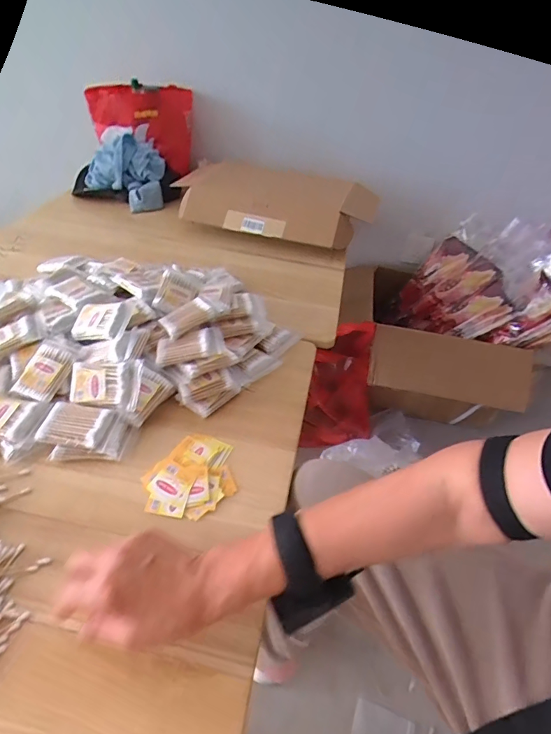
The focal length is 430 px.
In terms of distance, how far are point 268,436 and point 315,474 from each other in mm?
82

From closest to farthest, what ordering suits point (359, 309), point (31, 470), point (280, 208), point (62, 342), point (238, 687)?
point (238, 687), point (31, 470), point (62, 342), point (280, 208), point (359, 309)

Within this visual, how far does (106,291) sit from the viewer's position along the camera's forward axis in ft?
2.174

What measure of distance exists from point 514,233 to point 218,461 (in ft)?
3.569

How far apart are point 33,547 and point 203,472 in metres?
0.183

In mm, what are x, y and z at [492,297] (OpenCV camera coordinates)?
(548, -176, 1075)

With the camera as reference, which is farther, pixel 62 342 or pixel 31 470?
pixel 62 342

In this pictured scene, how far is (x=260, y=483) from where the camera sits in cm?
50.8

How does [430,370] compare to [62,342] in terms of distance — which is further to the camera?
[430,370]

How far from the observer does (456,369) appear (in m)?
1.171

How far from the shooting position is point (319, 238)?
3.923ft

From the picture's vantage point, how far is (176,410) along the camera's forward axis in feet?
1.910

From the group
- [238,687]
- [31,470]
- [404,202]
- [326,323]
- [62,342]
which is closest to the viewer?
[238,687]

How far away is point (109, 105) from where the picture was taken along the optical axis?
1101mm

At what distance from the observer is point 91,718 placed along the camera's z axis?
0.336 m

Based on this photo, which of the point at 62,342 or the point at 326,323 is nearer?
the point at 62,342

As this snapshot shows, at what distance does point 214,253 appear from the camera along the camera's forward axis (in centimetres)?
94.9

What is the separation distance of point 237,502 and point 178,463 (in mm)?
85

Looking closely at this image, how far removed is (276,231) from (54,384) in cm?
59.1

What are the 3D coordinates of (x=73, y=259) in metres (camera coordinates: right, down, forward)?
(-0.380, -0.202, 0.804)

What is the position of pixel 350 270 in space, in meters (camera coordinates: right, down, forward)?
(0.223, -0.286, 1.267)

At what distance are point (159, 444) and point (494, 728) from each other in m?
0.424

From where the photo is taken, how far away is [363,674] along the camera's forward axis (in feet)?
2.613
